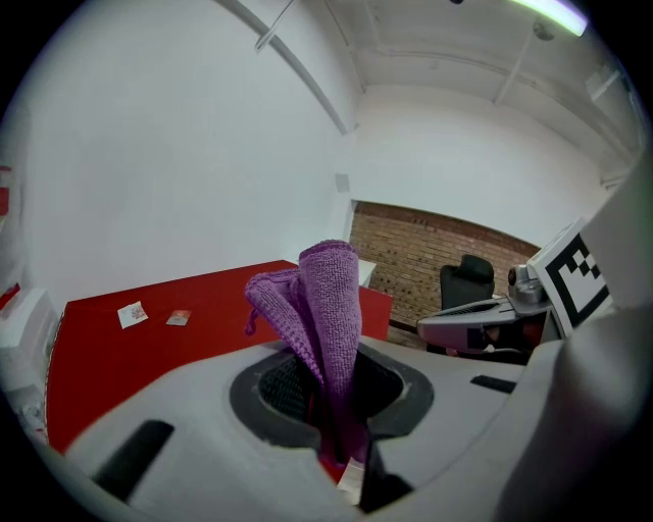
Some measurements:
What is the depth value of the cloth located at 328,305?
around 78 mm
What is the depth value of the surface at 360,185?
around 1735 mm
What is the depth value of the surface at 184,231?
around 509 mm
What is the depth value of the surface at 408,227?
around 1689 mm
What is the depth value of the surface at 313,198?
around 1306 mm
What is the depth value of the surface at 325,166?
around 1340 mm
